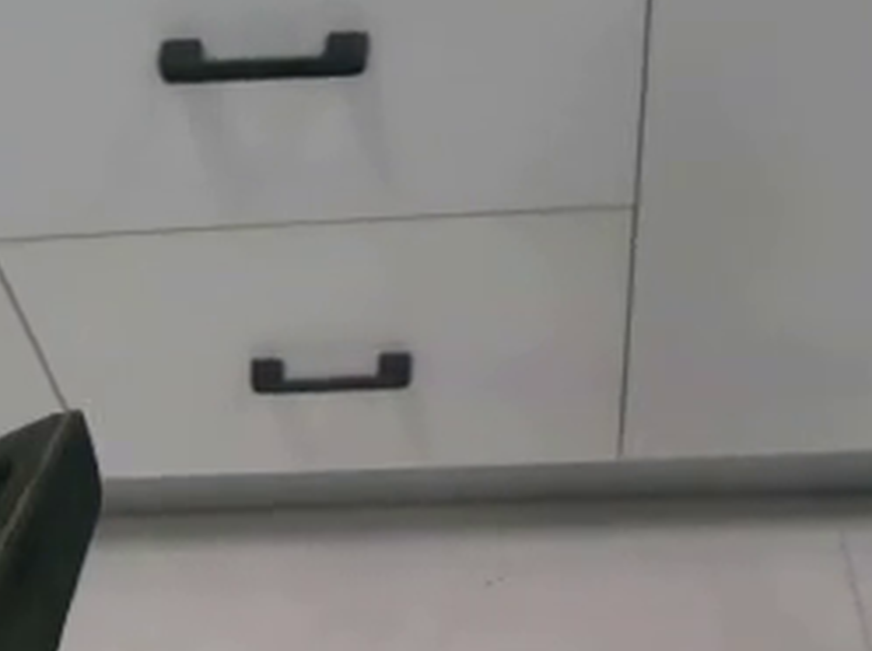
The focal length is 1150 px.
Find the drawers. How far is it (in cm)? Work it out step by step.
Location: (337, 292)
Endpoints: (55, 362), (622, 334)
Size in the image = sqrt((622 - 55)^2 + (362 - 334)^2) = 568 px
Physical size: about 37.0 cm
Distance from the camera = focal length * physical size / size in the image = 1150 * 37.0 / 568 = 74.9 cm
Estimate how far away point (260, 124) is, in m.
0.615
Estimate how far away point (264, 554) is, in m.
0.925
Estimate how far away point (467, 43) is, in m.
0.578
